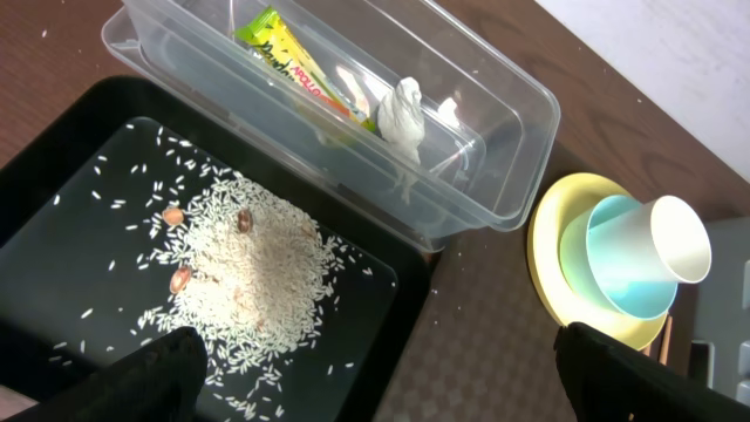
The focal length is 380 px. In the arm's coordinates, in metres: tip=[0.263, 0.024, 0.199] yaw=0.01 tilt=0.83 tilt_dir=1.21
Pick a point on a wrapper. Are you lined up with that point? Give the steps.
Wrapper: at (293, 65)
Spot straight below the gripper: (273, 334)
Error right in the picture: about -0.005 m (measured parallel to the ground, though from here the point appears right of the landing spot)
Error up in the picture: about 0.217 m
Picture right, in the arm's axes = (cos(yaw), sin(yaw)) = (cos(0.01), sin(0.01)) = (1.000, 0.010)
Picture up, in the arm's axes = (-sin(yaw), cos(yaw)) = (-0.010, 1.000)
Move = error right * picture right + error up * picture up = -0.005 * (1.000, 0.010) + 0.217 * (-0.010, 1.000) = (-0.007, 0.217) m
Goal = tip + move = (0.263, 0.024) + (-0.007, 0.217) = (0.256, 0.241) m
Length of the move = sqrt((-0.007)^2 + 0.217^2) = 0.217 m
Lined up (within 0.02 m)? 0.217 >= 0.02, so no
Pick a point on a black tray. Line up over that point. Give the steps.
Black tray: at (59, 176)
Spot straight below the gripper: (273, 334)
Error right in the picture: about -0.150 m
Error up in the picture: about 0.101 m
Picture right, in the arm's axes = (cos(yaw), sin(yaw)) = (cos(0.01), sin(0.01)) = (1.000, 0.010)
Picture up, in the arm's axes = (-sin(yaw), cos(yaw)) = (-0.010, 1.000)
Move = error right * picture right + error up * picture up = -0.150 * (1.000, 0.010) + 0.101 * (-0.010, 1.000) = (-0.151, 0.100) m
Goal = tip + move = (0.263, 0.024) + (-0.151, 0.100) = (0.112, 0.124) m
Length of the move = sqrt((-0.151)^2 + 0.100^2) = 0.181 m
Lined up before moving (within 0.02 m)? 0.181 >= 0.02, so no
